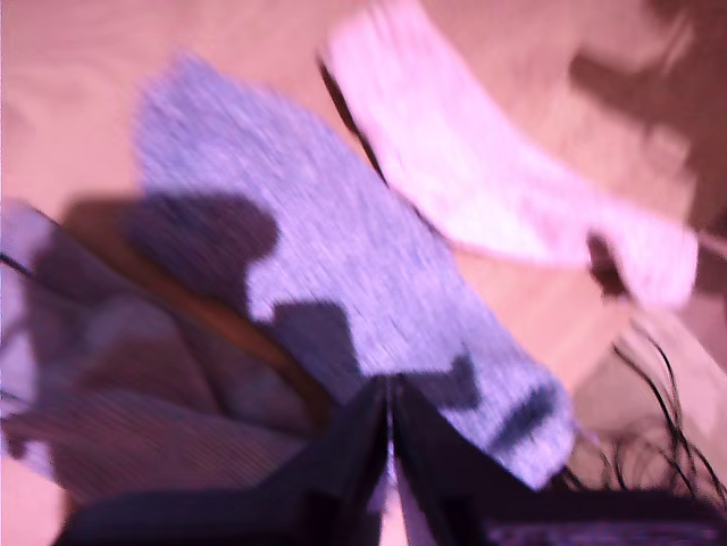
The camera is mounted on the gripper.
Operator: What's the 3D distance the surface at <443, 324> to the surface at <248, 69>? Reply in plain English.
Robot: The segment joining the surface at <443, 324> and the surface at <248, 69> has a length of 164 mm.
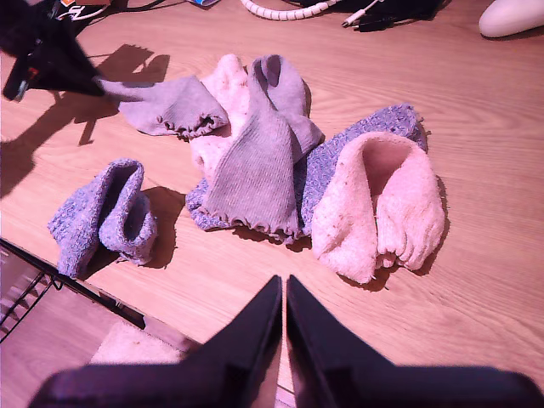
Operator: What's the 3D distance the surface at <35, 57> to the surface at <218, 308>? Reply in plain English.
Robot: The segment joining the surface at <35, 57> and the surface at <218, 308> has a length of 331 mm.
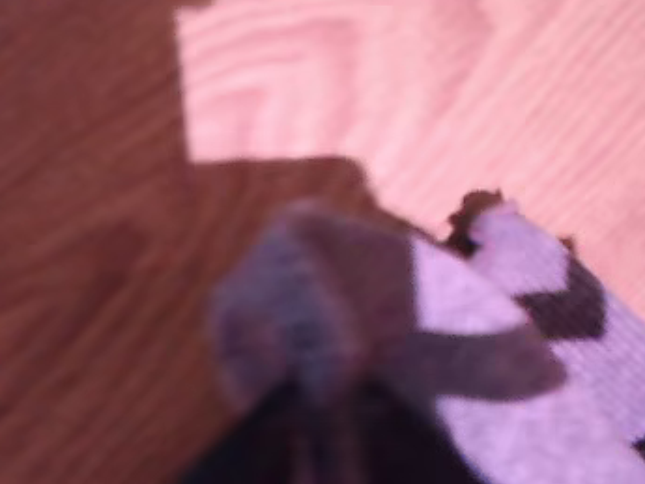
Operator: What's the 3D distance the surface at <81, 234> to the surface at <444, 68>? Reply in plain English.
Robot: The segment joining the surface at <81, 234> and the surface at <444, 68> has a length of 85 mm.
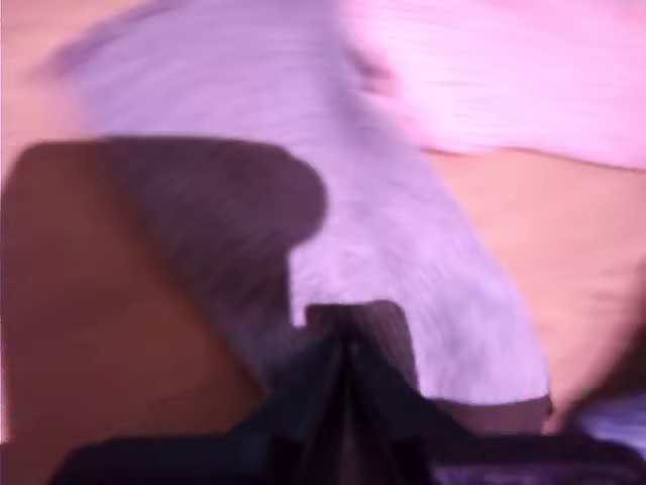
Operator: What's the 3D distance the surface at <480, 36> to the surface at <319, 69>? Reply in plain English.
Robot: The segment joining the surface at <480, 36> and the surface at <319, 69> has a length of 65 mm.
